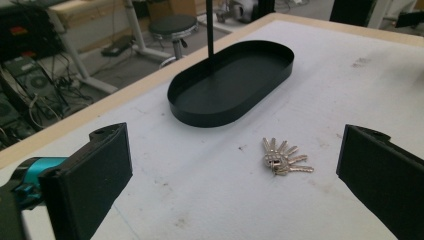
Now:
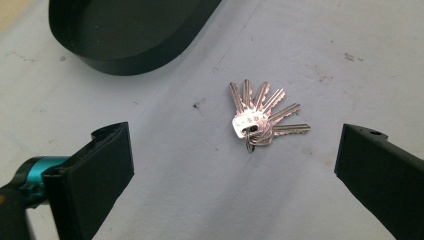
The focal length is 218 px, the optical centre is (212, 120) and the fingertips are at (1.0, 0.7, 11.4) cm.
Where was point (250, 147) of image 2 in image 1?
[273, 174]
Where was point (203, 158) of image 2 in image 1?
[241, 176]
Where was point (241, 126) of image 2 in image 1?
[269, 159]
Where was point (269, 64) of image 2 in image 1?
[288, 133]
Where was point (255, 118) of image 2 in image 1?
[278, 157]
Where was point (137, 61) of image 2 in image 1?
[209, 118]
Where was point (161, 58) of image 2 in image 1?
[223, 120]
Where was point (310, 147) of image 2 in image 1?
[314, 180]
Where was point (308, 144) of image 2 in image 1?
[312, 178]
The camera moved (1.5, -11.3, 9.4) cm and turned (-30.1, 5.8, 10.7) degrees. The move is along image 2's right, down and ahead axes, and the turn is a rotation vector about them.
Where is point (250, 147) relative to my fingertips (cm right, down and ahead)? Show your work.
In image 1: (273, 174)
Lens distortion: small
With the camera's turn undone = (273, 174) rotated by (30.1, -5.8, -10.7) degrees = (249, 47)
Disparity in y = 47 - 147 = -100 px
Pixels from centre = 47 - 120 = -73 px
Depth = (focal length × move down - pixels from centre × move ahead) / disparity = (218 × (-11.3) - (-73) × 9.4) / (-100) = (-2463.4 - (-686.2)) / (-100) = -1777.2 / (-100) = 17.8 cm
Right of the camera = (x - centre x) × depth / focal length = (250 - 212) × 17.8 / 218 = 3.1 cm
Down from the camera = (y - centre y) × depth / focal length = (147 - 120) × 17.8 / 218 = 2.2 cm
From the fingertips = (right, down, depth) - fingertips = (3.1, 2.2, 17.8) - (1.0, 0.7, 11.4) = (2.1, 1.5, 6.4) cm
Would the fingertips close on that exact spot? no
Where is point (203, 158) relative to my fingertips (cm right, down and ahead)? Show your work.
In image 1: (241, 176)
Lens distortion: small
With the camera's turn undone = (241, 176) rotated by (30.1, -5.8, -10.7) degrees = (218, 55)
Disparity in y = 55 - 158 = -103 px
Pixels from centre = 55 - 120 = -65 px
Depth = (focal length × move down - pixels from centre × move ahead) / disparity = (218 × (-11.3) - (-65) × 9.4) / (-103) = (-2463.4 - (-611)) / (-103) = -1852.4 / (-103) = 18.0 cm
Right of the camera = (x - centre x) × depth / focal length = (203 - 212) × 18.0 / 218 = -0.7 cm
Down from the camera = (y - centre y) × depth / focal length = (158 - 120) × 18.0 / 218 = 3.1 cm
From the fingertips = (right, down, depth) - fingertips = (-0.7, 3.1, 18.0) - (1.0, 0.7, 11.4) = (-1.7, 2.4, 6.6) cm
Would the fingertips close on that exact spot? no
